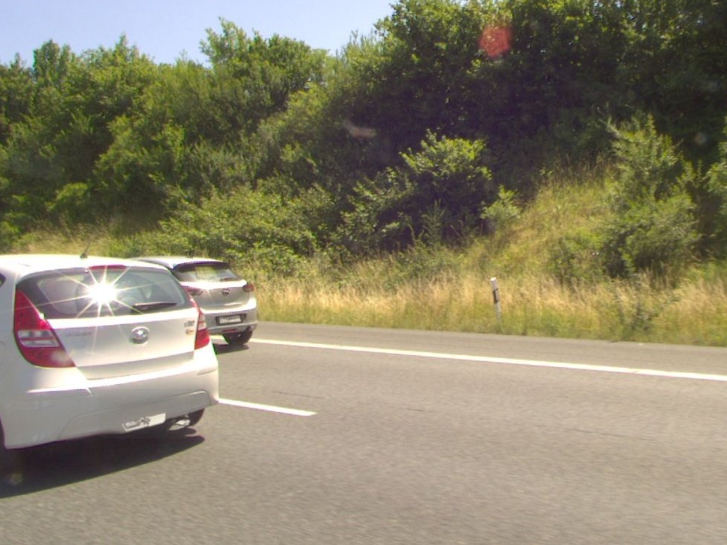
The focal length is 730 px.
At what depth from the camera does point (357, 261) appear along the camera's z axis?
22.2 meters

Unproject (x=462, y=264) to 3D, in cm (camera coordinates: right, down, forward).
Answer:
(267, -21, 1917)

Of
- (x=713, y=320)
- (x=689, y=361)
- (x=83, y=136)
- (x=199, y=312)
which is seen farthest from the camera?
(x=83, y=136)

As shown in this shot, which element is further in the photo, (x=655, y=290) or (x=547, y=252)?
(x=547, y=252)

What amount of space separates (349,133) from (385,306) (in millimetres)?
13908

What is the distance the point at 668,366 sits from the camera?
9.18m

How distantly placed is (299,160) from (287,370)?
19539mm

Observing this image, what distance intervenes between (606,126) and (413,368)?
1620 centimetres

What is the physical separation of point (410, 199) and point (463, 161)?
197cm

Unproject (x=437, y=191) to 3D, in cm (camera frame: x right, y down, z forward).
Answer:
(225, -235, 2177)

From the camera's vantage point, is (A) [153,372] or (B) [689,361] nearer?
(A) [153,372]

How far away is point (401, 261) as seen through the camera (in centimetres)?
2143

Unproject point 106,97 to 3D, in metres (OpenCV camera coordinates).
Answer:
(-13.43, -8.86, 39.21)

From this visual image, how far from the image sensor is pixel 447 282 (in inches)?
604

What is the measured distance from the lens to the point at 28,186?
40.3m

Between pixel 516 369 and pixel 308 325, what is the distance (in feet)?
23.5

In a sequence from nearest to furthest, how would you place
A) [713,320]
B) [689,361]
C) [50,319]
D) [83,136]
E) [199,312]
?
[50,319]
[199,312]
[689,361]
[713,320]
[83,136]

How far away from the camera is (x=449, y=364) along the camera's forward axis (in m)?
9.84

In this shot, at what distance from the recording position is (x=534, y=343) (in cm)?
1201

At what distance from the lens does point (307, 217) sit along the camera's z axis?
2413 centimetres

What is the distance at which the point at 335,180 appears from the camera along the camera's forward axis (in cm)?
2596

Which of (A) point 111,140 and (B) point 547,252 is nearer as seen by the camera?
(B) point 547,252

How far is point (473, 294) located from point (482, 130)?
11.5 m
